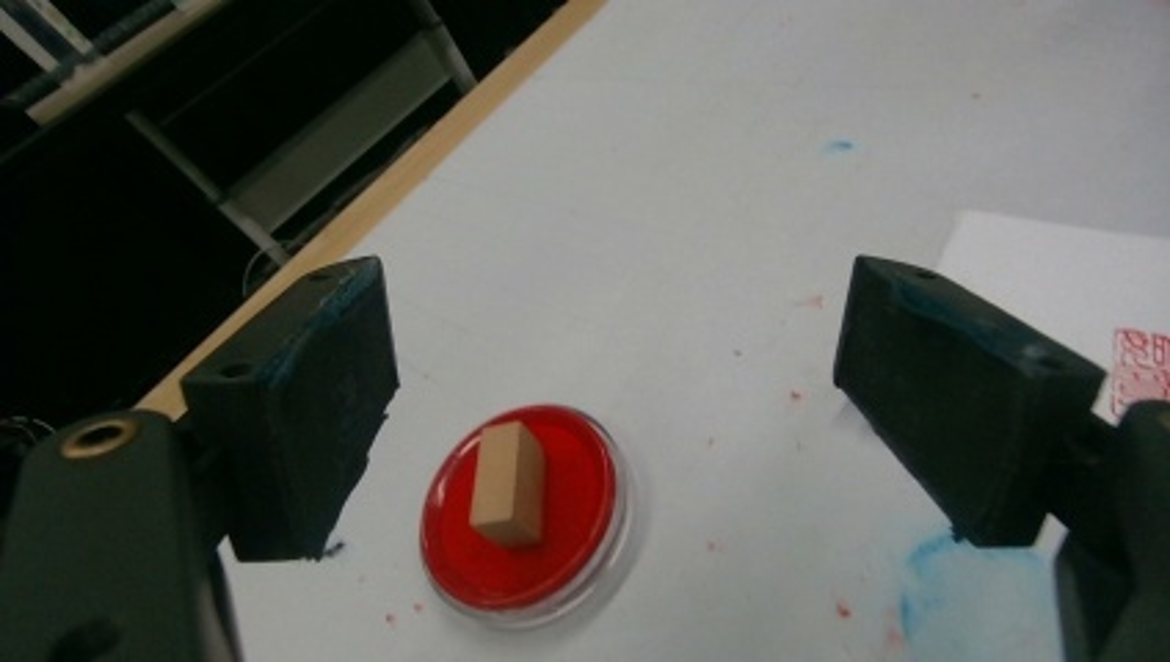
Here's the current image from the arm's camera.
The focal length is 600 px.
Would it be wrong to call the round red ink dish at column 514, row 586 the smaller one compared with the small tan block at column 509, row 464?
yes
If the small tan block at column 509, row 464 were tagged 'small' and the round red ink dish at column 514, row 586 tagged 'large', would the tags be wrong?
no
